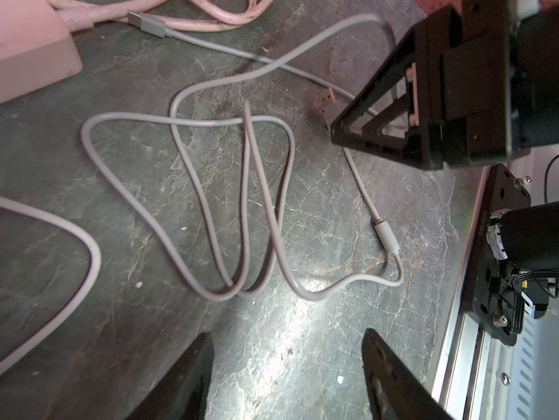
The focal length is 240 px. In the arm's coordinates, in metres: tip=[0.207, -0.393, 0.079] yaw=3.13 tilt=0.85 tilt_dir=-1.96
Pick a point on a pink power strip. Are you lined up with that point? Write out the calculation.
Pink power strip: at (15, 51)
Spot straight below the gripper: (247, 320)
Offset right in the image ≈ -0.131 m
Offset up in the image ≈ 0.125 m
Image right, in the arm's axes = (cos(yaw), sin(yaw)) = (cos(3.13), sin(3.13)) = (-1.000, 0.012)
Image up, in the arm's axes = (-sin(yaw), cos(yaw)) = (-0.012, -1.000)
Move = offset right × image right + offset up × image up = -0.131 × (-1.000, 0.012) + 0.125 × (-0.012, -1.000) = (0.130, -0.127) m
Goal = tip + move = (0.207, -0.393) + (0.130, -0.127) = (0.337, -0.520) m
Distance to move = √(0.130² + (-0.127)²) = 0.182 m
Lined up (within 0.02 m)? 0.182 ≥ 0.02, so no
